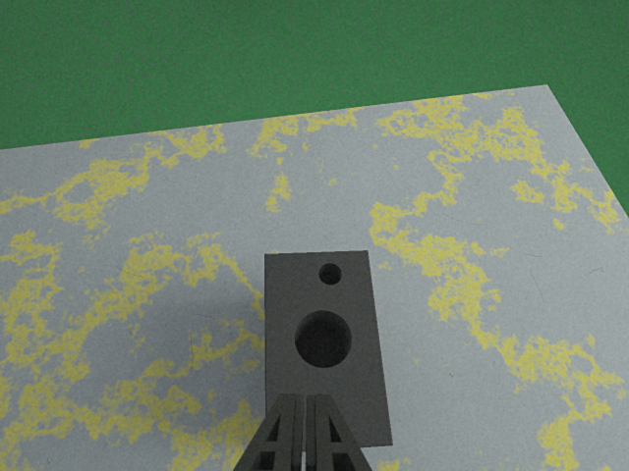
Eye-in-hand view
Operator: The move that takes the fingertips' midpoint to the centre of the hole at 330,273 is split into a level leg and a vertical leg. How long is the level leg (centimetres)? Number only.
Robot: 5.4
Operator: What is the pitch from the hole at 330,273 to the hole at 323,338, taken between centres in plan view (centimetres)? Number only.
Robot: 2.5
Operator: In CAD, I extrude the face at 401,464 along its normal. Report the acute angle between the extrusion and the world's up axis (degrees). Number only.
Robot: 0
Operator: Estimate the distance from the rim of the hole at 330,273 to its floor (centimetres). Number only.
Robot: 1.3
